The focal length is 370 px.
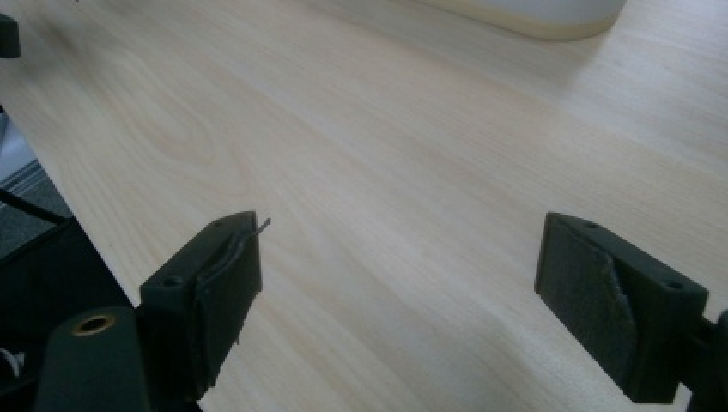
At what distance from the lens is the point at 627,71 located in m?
0.173

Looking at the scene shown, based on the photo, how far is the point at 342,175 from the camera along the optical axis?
0.166 meters

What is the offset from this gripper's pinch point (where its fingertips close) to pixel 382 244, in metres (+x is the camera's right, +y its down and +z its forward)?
(-0.002, 0.009, 0.034)

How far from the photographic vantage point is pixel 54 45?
0.267 meters

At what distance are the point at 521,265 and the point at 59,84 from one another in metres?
0.294

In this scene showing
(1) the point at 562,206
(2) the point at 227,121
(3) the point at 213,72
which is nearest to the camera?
(1) the point at 562,206

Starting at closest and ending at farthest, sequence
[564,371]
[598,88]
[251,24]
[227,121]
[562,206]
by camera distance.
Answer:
1. [564,371]
2. [562,206]
3. [598,88]
4. [227,121]
5. [251,24]

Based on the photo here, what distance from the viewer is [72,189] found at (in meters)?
0.190

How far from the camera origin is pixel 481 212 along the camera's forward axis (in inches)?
5.79

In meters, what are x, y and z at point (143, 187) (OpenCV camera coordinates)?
(-0.108, -0.009, 0.183)

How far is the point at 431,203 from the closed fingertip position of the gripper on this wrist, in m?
0.045

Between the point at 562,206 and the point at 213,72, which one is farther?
the point at 213,72

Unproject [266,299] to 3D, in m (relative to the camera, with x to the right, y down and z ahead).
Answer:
(-0.037, 0.036, 0.142)

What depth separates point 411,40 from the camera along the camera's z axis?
0.208m

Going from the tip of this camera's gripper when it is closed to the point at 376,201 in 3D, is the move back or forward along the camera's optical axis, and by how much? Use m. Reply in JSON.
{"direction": "forward", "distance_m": 0.044}

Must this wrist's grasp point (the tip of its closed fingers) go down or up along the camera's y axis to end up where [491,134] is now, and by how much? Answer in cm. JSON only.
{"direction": "up", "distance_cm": 3.8}

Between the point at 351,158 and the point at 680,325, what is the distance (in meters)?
0.130

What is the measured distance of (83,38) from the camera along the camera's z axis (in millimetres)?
267

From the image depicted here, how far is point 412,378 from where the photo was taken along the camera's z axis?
0.394 feet

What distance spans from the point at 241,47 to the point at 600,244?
22.4cm

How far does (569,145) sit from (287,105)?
135 millimetres

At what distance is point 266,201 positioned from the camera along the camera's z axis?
0.166m

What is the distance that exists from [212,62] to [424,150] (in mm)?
147

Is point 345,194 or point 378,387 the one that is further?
point 345,194

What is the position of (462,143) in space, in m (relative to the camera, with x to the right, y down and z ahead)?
(0.044, -0.028, 0.166)

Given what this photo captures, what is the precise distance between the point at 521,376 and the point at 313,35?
0.207m

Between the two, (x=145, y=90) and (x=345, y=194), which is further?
(x=145, y=90)
